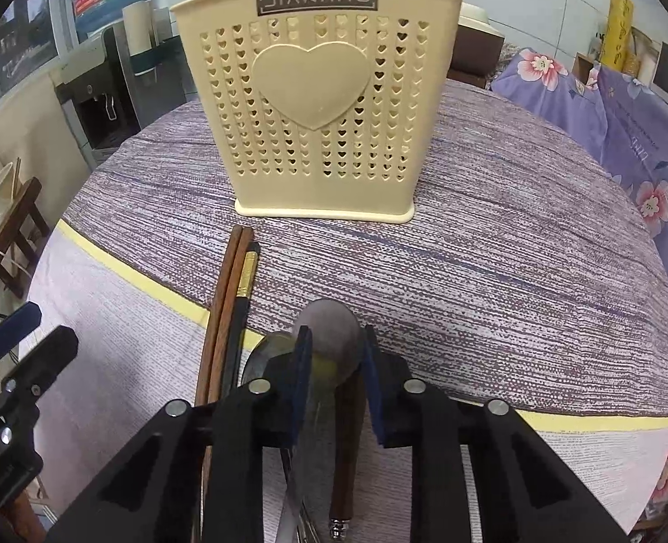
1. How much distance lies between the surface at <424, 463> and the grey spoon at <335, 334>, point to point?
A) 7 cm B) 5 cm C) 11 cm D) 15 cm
A
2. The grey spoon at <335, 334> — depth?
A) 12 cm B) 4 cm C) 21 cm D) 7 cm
A
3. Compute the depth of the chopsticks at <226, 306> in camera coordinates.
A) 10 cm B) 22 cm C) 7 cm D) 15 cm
D
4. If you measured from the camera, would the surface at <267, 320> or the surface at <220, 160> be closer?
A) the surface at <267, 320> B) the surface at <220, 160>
A
